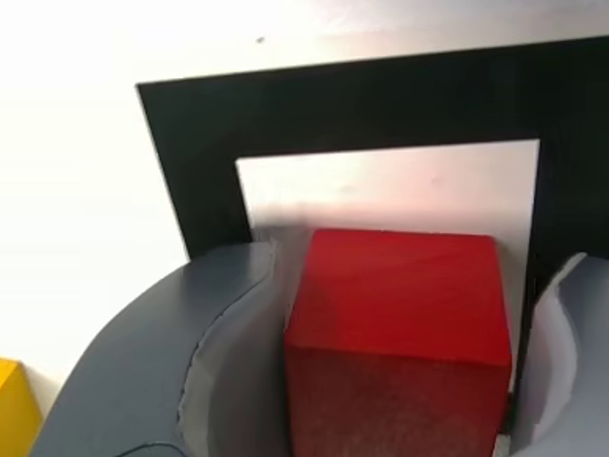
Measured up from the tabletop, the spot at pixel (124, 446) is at 0.08 meters.
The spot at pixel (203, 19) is 0.00 meters above the tabletop.
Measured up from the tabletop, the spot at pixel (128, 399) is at 0.07 meters.
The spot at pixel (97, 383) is 0.06 meters above the tabletop.
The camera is 0.12 meters above the tabletop.
